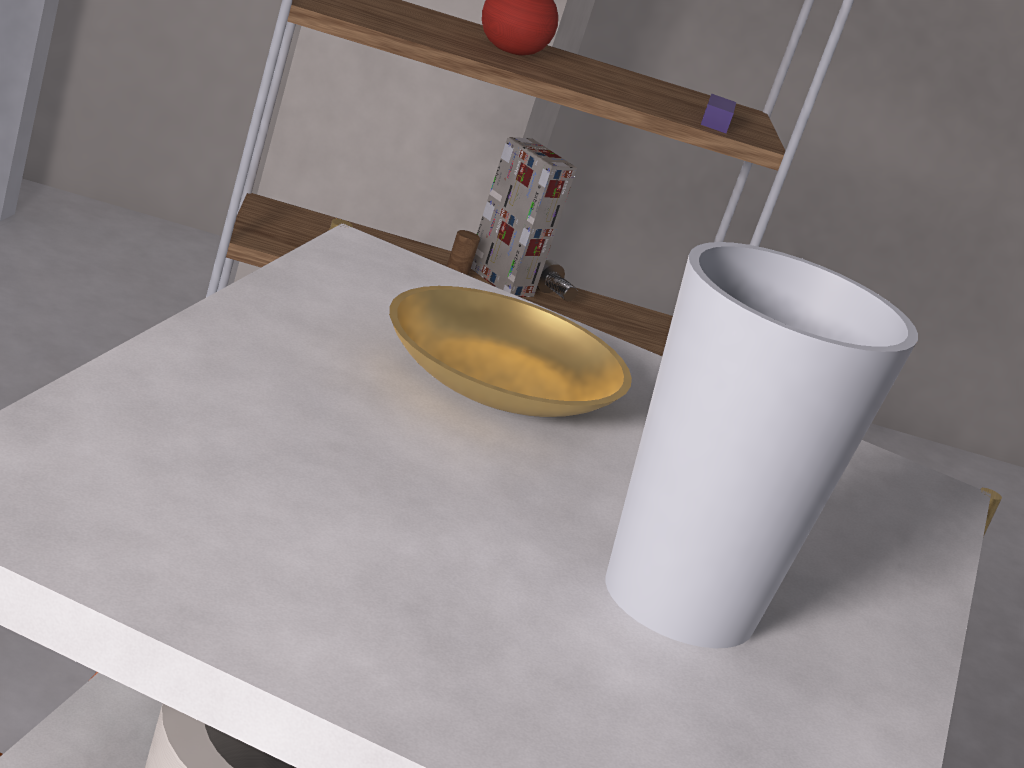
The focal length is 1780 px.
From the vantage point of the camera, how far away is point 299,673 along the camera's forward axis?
0.45 metres

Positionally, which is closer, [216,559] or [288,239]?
[216,559]

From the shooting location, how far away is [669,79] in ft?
13.45

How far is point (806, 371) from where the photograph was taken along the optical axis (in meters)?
0.48

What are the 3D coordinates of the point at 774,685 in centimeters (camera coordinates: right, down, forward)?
(7.6, 8.7, 51.7)

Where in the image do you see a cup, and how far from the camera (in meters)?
(747,435), 0.490 meters

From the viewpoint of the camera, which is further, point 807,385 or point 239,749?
point 239,749

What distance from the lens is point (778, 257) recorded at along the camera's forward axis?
0.53 metres

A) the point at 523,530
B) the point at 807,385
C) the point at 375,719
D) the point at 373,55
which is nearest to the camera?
the point at 375,719

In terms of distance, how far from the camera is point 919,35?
13.314ft

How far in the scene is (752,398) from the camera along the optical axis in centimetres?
48.5

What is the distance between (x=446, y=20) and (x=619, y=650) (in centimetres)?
156.4

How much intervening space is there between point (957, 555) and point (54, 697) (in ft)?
6.76

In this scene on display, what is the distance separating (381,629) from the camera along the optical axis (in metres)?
0.48

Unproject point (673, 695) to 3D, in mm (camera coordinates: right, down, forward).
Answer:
(45, 87, 495)

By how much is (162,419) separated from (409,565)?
0.311 ft

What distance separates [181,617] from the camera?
1.498 feet

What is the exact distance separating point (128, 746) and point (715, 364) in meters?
0.30
